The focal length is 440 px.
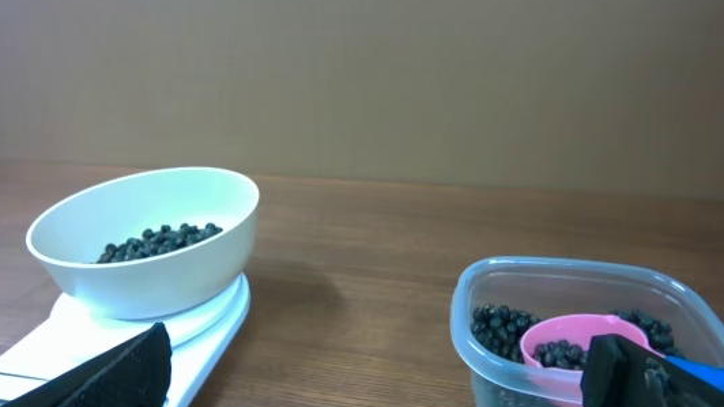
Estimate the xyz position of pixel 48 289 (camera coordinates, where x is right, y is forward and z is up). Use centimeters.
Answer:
(-30.4, 44.3, -8.3)

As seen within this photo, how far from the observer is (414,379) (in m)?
0.32

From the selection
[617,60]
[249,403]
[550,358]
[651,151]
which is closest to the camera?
[550,358]

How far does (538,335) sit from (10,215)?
65.0 centimetres

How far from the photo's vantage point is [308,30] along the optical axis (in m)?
0.58

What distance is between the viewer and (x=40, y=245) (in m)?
0.33

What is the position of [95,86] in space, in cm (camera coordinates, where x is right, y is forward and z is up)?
(-40.6, 68.9, 18.0)

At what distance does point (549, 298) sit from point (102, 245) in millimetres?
377

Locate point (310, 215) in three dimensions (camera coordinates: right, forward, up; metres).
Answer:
(-0.063, 0.558, -0.015)

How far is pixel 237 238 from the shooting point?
337mm

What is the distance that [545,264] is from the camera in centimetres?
31.9

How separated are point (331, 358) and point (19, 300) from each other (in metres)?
0.31

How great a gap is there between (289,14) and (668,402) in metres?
0.60

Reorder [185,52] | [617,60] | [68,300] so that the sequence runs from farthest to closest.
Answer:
[185,52], [617,60], [68,300]

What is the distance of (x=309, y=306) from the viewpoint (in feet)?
1.32

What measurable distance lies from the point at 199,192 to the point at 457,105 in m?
0.34

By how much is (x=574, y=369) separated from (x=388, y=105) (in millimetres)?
414

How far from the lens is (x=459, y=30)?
1.764 ft

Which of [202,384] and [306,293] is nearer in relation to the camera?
[202,384]

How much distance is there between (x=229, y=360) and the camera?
35.0 cm

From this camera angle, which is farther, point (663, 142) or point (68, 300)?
point (663, 142)

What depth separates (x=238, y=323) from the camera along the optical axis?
1.191 feet

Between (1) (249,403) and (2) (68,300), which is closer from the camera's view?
(1) (249,403)
